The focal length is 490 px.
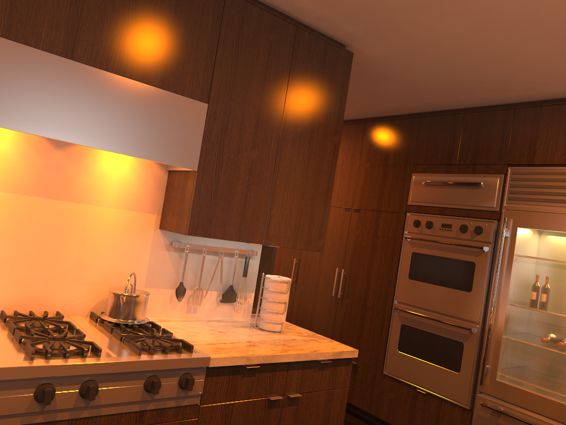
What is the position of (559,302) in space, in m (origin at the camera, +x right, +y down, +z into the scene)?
(1.69, 0.55, 3.00)

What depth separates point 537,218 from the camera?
3.15 m

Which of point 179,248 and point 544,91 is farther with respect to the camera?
point 544,91

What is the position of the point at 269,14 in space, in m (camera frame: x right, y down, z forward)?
(-0.07, -1.00, 2.48)

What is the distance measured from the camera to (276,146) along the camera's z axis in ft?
8.42

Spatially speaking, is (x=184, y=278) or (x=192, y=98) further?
(x=184, y=278)

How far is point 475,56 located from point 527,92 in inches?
27.0

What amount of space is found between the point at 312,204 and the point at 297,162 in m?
0.26

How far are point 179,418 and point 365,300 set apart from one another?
8.18ft

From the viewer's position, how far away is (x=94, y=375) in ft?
5.58

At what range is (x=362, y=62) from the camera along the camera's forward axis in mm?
3108

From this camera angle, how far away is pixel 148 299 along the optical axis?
2.51 metres

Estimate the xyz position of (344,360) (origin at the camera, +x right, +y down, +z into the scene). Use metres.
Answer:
(0.31, 0.76, 2.51)

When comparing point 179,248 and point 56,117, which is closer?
point 56,117

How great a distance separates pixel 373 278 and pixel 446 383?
39.7 inches

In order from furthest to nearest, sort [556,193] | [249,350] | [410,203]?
[410,203] > [556,193] > [249,350]

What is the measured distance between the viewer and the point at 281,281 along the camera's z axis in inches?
103

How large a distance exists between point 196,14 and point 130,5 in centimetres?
31

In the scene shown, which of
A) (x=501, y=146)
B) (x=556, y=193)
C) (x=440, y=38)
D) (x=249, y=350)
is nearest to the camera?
(x=249, y=350)

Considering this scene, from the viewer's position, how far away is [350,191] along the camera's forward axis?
176 inches

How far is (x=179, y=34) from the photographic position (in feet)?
7.16

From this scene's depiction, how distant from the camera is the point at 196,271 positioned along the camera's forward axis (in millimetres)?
2670

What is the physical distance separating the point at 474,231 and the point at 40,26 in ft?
9.55
